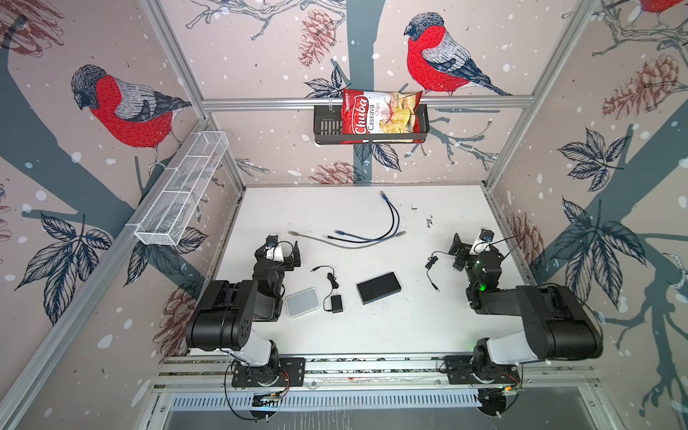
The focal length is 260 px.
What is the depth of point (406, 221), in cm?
111.4
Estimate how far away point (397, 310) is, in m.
0.87
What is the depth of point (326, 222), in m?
1.11
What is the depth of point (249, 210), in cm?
114.8
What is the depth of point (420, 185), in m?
1.29
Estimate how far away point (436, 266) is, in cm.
96.9
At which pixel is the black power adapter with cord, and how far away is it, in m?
(336, 299), 0.866 m
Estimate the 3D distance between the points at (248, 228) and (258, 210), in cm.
9.3
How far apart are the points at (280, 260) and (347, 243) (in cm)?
29.7
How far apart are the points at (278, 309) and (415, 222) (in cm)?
65.3
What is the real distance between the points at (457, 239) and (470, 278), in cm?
13.5
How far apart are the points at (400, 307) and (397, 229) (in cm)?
31.8
